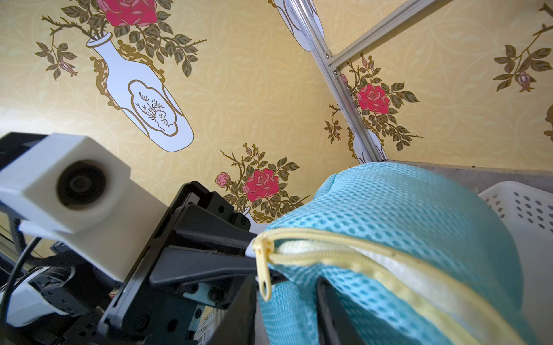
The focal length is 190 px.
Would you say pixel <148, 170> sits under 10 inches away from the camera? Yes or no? No
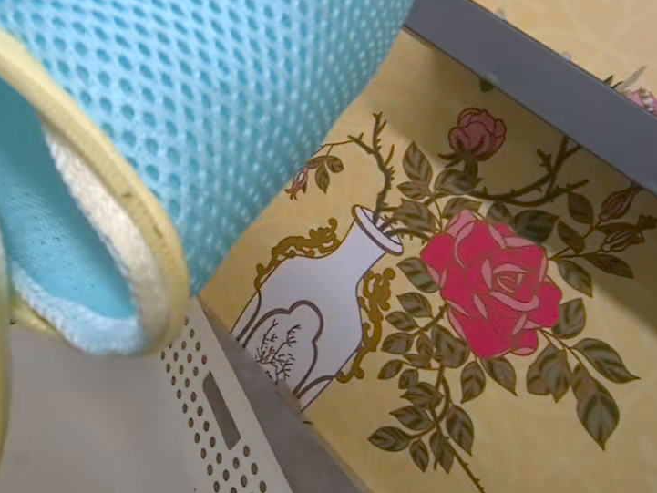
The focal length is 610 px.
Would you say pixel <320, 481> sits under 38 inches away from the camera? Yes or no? Yes
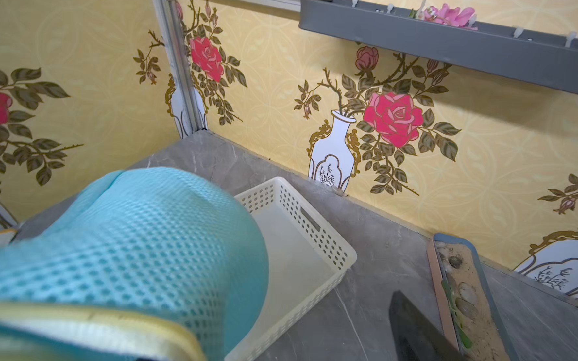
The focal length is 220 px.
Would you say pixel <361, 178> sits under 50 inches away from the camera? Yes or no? Yes
